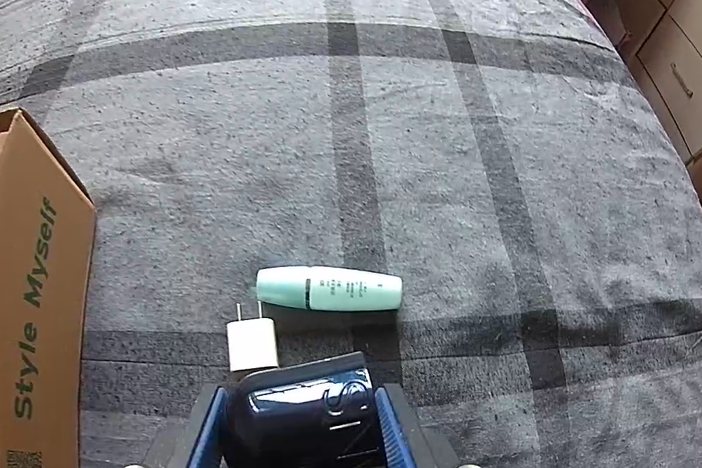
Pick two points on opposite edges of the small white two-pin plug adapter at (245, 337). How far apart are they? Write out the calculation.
Physical size ≈ 2.8 cm
Opposite edges: (227, 339), (275, 335)
Apparent size = √((275 - 227)² + (339 - 335)²) = 48 px
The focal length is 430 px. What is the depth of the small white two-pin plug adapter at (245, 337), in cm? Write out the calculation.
Depth = focal length × physical size / apparent size = 430 × 2.8 / 48 = 25.1 cm
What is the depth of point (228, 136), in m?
0.315
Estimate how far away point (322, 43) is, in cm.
35.3
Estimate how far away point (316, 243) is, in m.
0.283
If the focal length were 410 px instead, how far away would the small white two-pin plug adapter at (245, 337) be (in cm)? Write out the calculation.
Depth = focal length × physical size / apparent size = 410 × 2.8 / 48 = 23.9 cm
